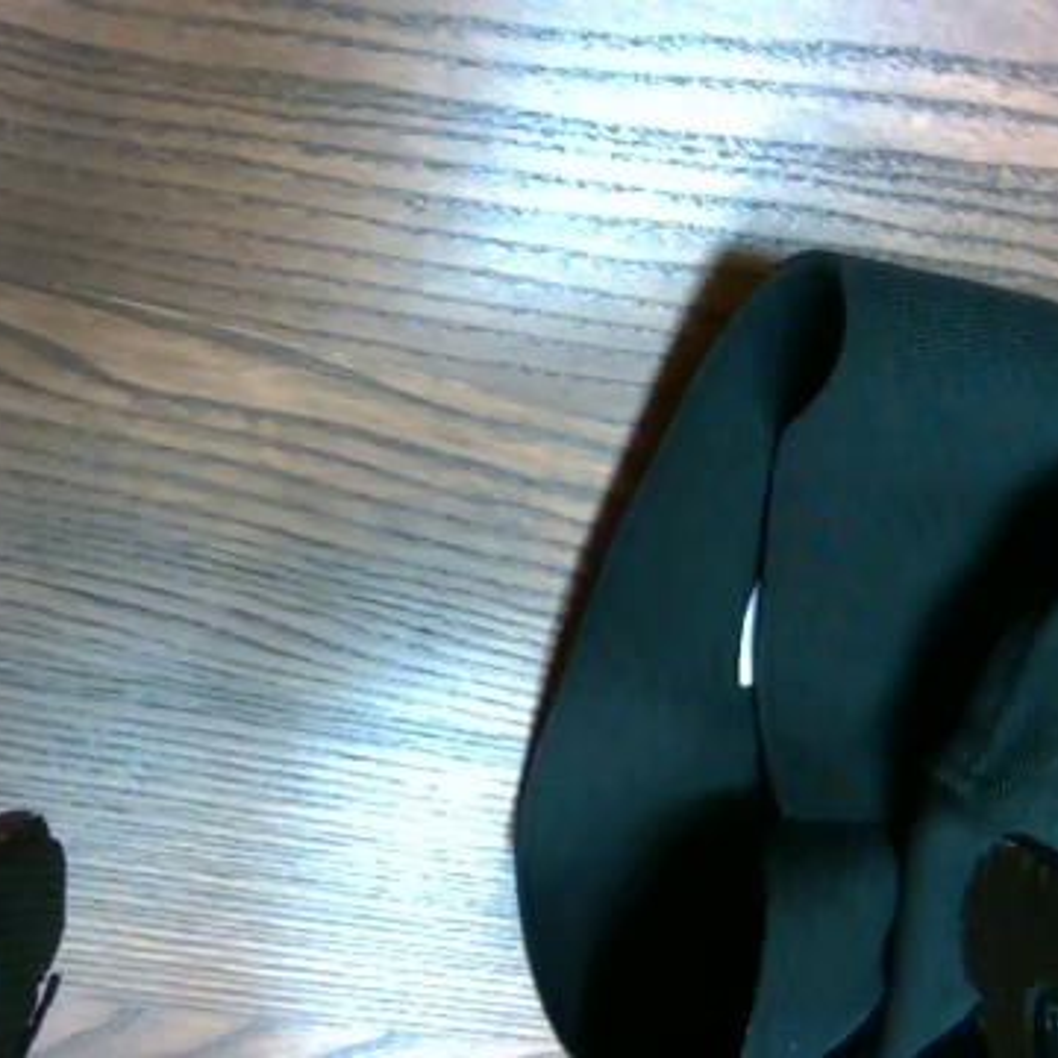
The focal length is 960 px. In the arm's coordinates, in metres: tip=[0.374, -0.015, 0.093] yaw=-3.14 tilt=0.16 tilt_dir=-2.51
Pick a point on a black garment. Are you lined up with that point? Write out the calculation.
Black garment: at (997, 715)
Going straight down, the gripper lands at: (449, 522)
Error right in the picture: about 0.111 m
Error up in the picture: about -0.037 m
Picture right, in the arm's axes = (cos(yaw), sin(yaw)) = (cos(-3.14), sin(-3.14)) = (-1.000, -0.002)
Picture up, in the arm's axes = (-sin(yaw), cos(yaw)) = (0.002, -1.000)
Move = error right * picture right + error up * picture up = 0.111 * (-1.000, -0.002) + (-0.037) * (0.002, -1.000) = (-0.111, 0.037) m
New position = tip + move = (0.374, -0.015) + (-0.111, 0.037) = (0.263, 0.022) m
Length of the move = sqrt((-0.111)^2 + 0.037^2) = 0.117 m
Lined up (within 0.02 m)? 0.117 >= 0.02, so no
